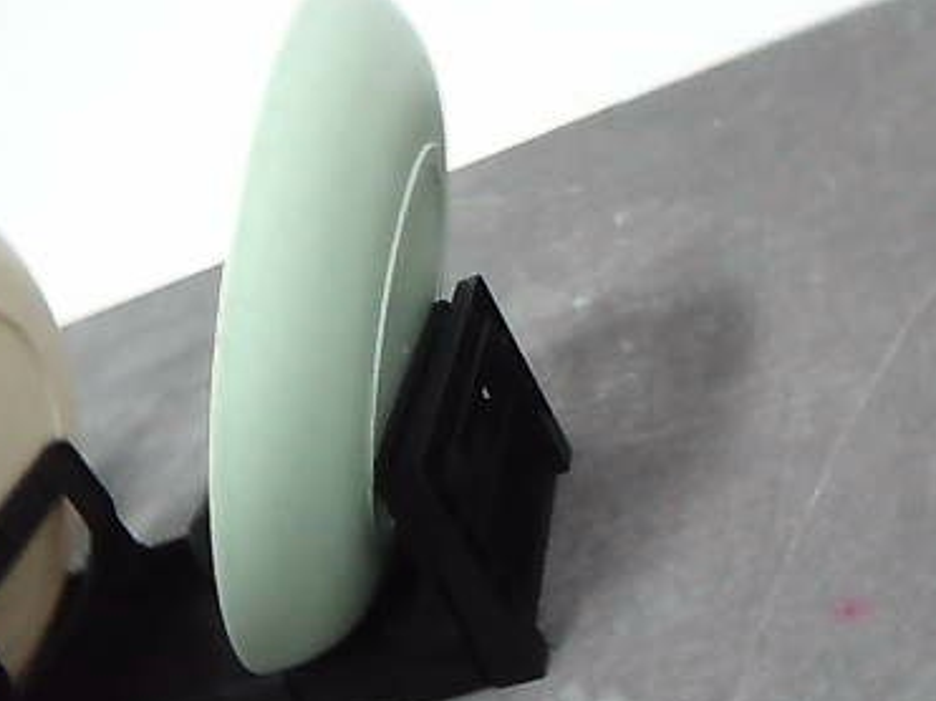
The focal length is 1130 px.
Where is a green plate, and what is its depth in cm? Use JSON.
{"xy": [309, 326], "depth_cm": 25.0}
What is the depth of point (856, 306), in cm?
42.2
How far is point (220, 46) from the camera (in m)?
0.736
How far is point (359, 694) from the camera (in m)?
0.347
